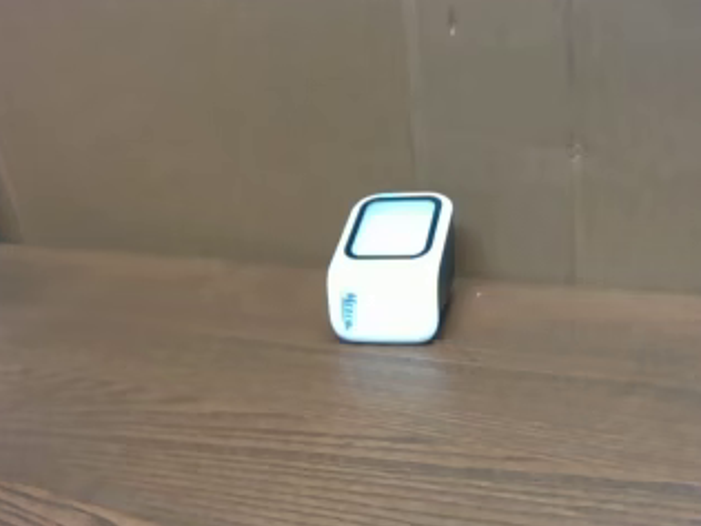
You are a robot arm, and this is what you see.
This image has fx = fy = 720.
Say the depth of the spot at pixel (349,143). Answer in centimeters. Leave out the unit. 70.1
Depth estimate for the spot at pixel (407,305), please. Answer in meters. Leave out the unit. 0.551
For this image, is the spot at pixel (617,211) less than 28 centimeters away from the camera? No
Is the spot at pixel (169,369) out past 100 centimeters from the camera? No
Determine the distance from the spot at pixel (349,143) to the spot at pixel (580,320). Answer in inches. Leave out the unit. 11.1
